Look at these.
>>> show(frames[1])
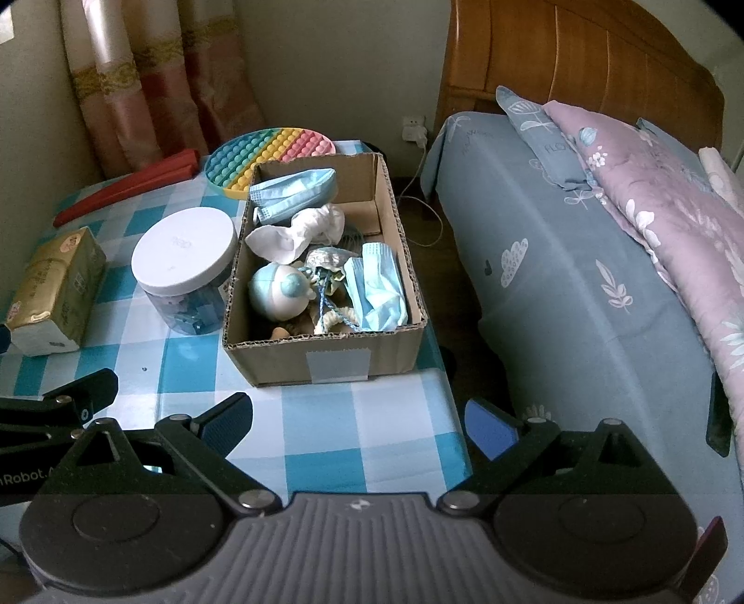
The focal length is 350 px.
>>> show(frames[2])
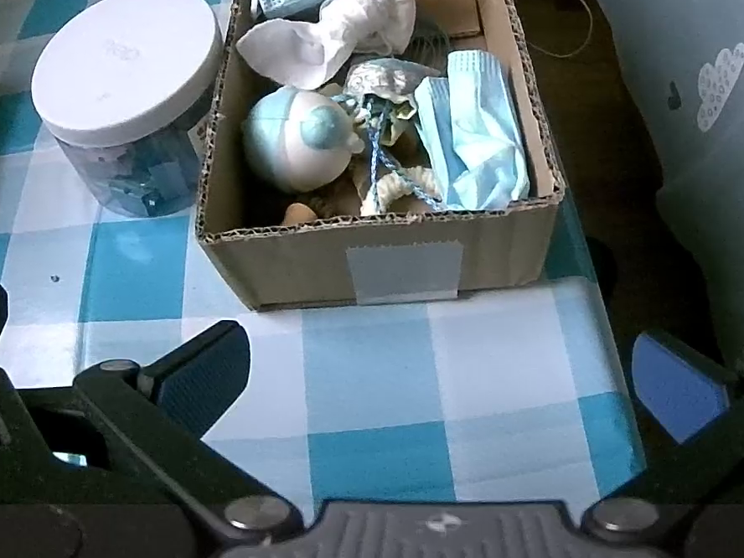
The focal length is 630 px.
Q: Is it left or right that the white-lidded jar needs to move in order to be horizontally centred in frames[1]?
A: right
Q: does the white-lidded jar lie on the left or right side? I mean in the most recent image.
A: left
